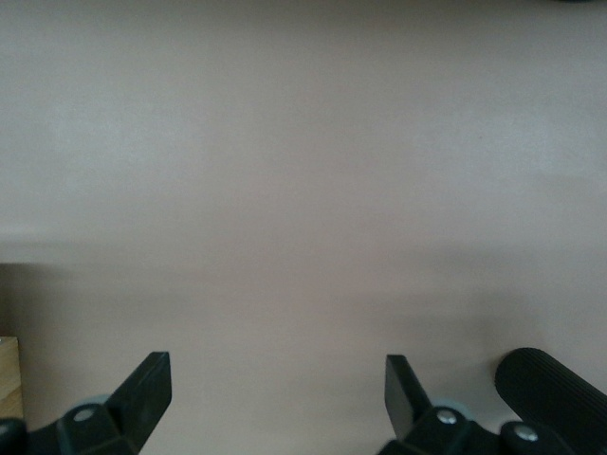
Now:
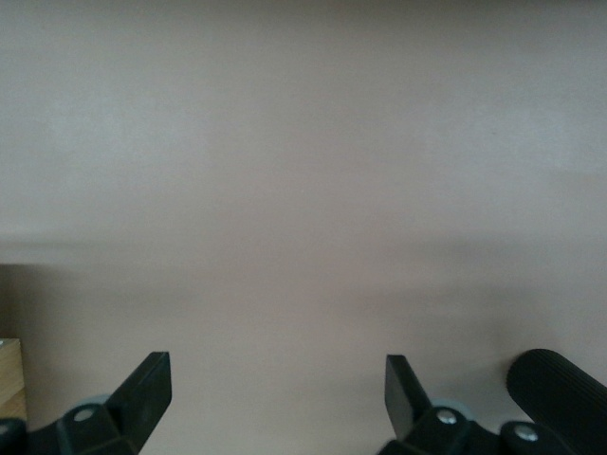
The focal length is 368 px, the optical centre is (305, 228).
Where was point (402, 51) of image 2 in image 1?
[391, 59]
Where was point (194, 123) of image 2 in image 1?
[191, 127]
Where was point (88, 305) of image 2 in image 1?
[86, 304]
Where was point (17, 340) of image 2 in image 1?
[14, 338]
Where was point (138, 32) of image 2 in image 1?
[137, 40]
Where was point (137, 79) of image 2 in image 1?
[136, 84]
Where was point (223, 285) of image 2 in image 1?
[218, 285]
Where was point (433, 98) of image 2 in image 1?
[421, 103]
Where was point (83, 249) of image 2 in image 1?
[82, 249]
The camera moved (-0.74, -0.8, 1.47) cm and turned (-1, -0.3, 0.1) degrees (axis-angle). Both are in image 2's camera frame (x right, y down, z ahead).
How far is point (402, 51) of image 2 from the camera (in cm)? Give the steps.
Match in image 1: (391, 59)
Lens distortion: small
With the camera's turn undone = (391, 59) rotated by (1, 0.3, -0.1) degrees = (393, 51)
Disparity in x = 393 - 402 = -9 px, too small to triangulate
Estimated depth ~ 46.5 cm
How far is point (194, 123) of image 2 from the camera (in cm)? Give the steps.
Match in image 1: (191, 127)
Lens distortion: small
With the camera's turn undone = (191, 127) rotated by (1, 0.3, -0.1) degrees = (192, 120)
Disparity in y = 120 - 123 = -3 px, too small to triangulate
Estimated depth ~ 47.3 cm
